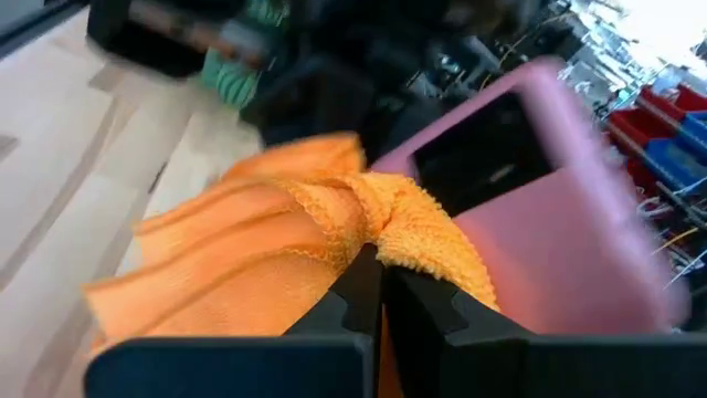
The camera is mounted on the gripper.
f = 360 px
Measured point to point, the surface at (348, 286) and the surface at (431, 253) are 0.024 meters apart.
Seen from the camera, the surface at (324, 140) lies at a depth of 0.143 meters.
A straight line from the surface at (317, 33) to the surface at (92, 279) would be 0.198 meters long.
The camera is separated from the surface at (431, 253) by 0.087 meters.
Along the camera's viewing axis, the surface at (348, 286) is 0.075 meters out.
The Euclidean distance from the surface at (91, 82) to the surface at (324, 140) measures 0.293 meters.
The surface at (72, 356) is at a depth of 0.186 meters.
